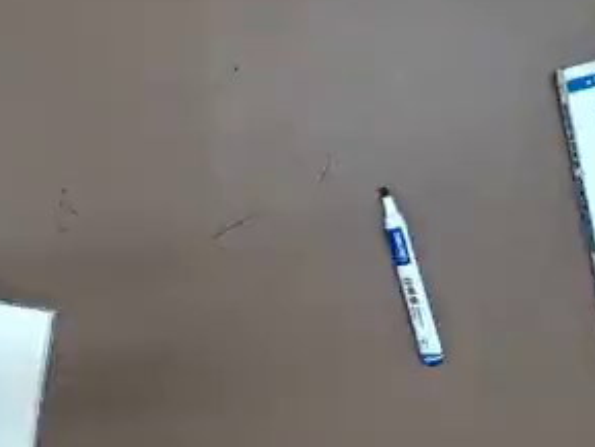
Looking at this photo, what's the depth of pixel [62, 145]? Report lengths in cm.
57.7 cm
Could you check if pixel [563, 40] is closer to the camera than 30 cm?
no
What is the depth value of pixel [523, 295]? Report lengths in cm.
60.5 cm
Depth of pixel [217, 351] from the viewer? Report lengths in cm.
59.7 cm
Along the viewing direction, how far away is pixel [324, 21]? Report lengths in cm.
57.9 cm
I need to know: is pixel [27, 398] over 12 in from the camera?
yes
